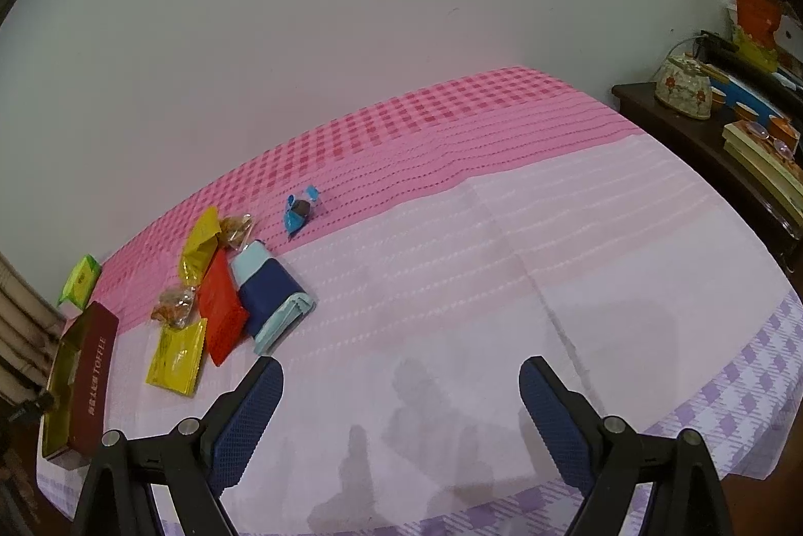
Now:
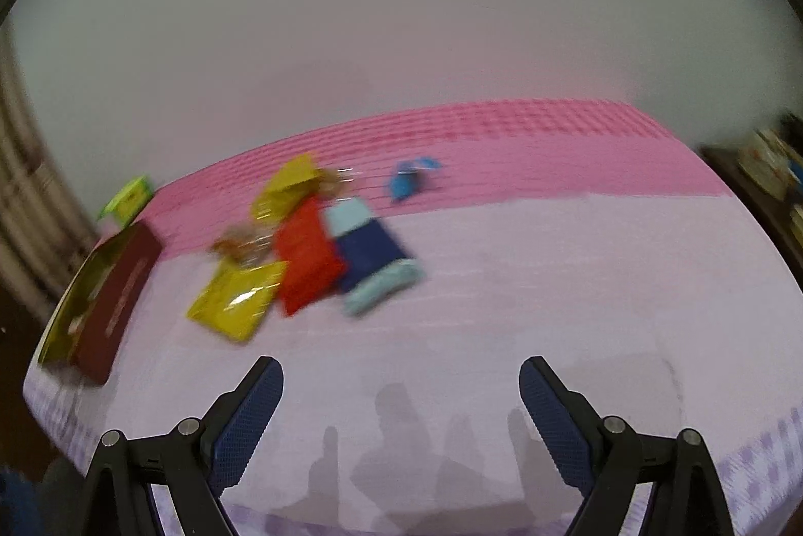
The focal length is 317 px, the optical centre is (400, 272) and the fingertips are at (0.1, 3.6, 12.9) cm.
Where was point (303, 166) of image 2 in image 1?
[213, 219]
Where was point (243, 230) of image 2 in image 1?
[174, 294]
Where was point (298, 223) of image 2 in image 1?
[211, 279]
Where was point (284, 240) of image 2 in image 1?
[202, 298]
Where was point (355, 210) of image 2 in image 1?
[257, 253]
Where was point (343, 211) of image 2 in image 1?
[247, 257]
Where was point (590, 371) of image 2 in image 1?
[477, 363]
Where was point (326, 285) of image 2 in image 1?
[238, 332]
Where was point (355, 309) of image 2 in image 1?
[264, 348]
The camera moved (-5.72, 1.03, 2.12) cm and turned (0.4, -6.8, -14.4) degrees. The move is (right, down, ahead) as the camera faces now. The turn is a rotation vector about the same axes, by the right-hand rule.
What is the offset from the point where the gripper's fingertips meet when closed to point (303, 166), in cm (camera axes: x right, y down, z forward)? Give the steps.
Match in image 1: (213, 219)
Lens distortion: too large to triangulate
Depth ≈ 31.2 cm
Right of the camera ≈ -10.3 cm
Down from the camera ≈ -11.1 cm
Offset = (right, down, depth) − fingertips = (-10.3, -11.1, 31.2) − (0.1, 3.6, 12.9) = (-10.4, -14.7, 18.3) cm
Between the fingers? no
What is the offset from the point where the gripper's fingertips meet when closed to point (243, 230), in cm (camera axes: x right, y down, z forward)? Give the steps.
Match in image 1: (174, 294)
Lens distortion: too large to triangulate
Depth ≈ 28.0 cm
Right of the camera ≈ -15.3 cm
Down from the camera ≈ -4.0 cm
Offset = (right, down, depth) − fingertips = (-15.3, -4.0, 28.0) − (0.1, 3.6, 12.9) = (-15.4, -7.6, 15.1) cm
Between the fingers? no
